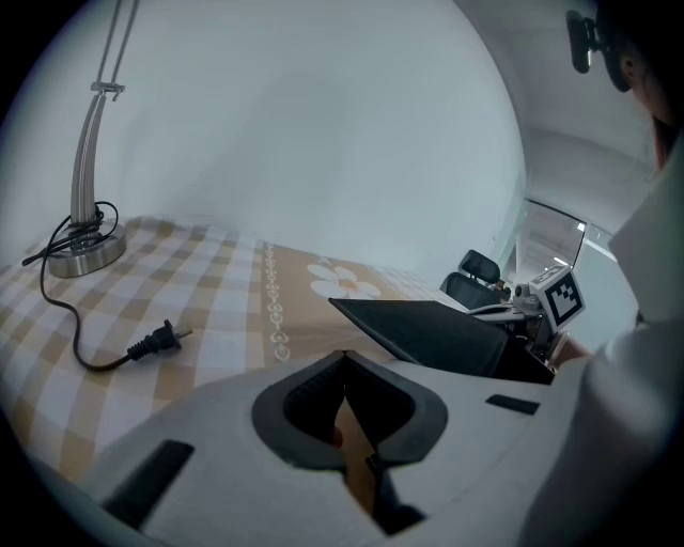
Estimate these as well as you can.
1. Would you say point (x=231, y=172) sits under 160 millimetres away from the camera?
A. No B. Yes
A. No
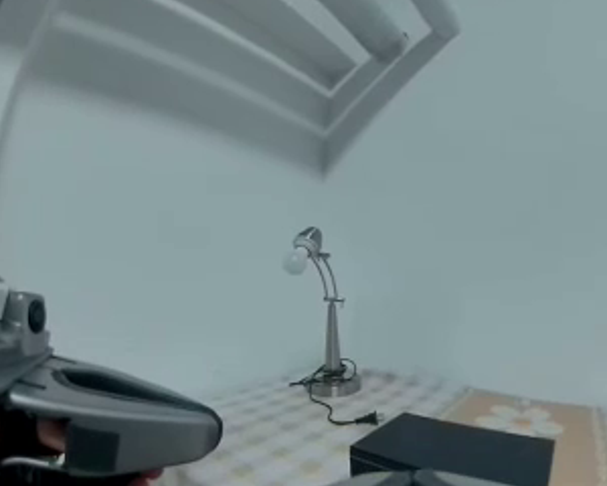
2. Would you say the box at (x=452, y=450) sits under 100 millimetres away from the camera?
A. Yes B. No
B. No
